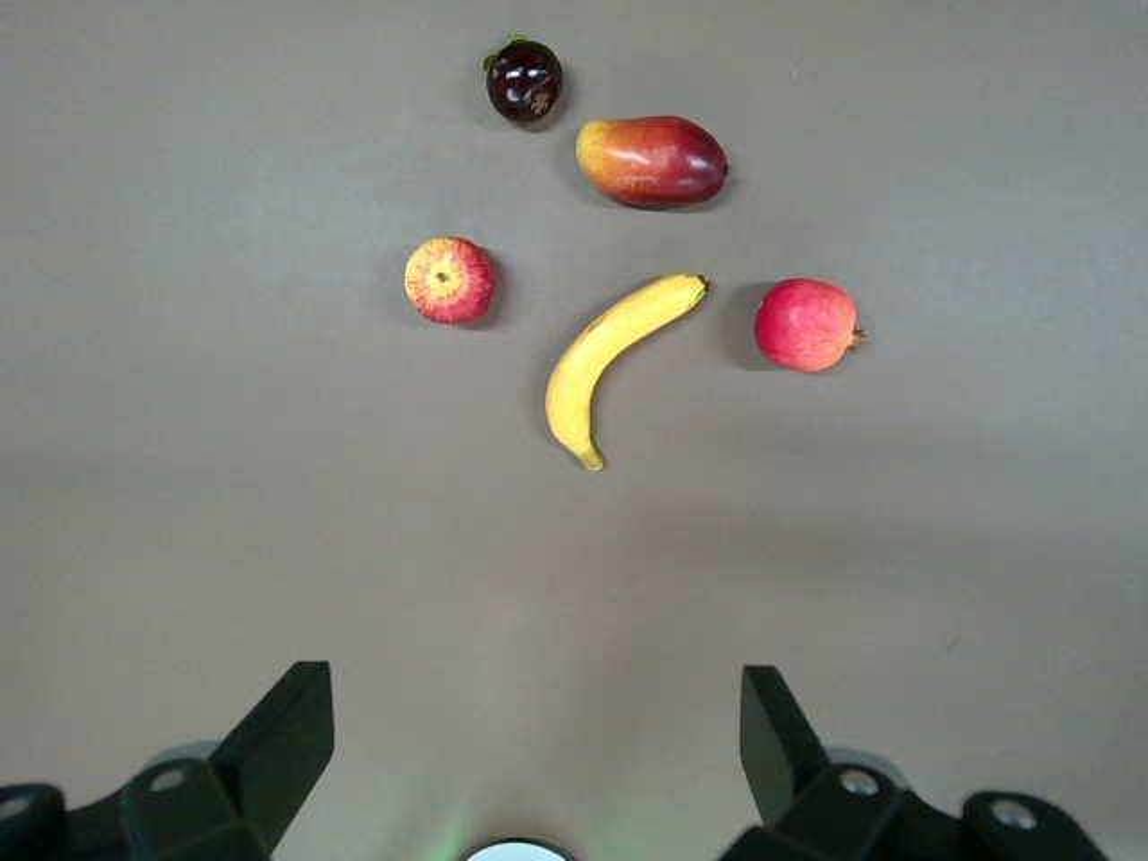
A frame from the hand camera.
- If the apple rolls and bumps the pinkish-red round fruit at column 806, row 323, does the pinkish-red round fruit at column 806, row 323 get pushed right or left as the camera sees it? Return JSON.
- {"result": "right"}
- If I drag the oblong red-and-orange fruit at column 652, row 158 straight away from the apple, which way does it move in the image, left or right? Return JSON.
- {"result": "right"}
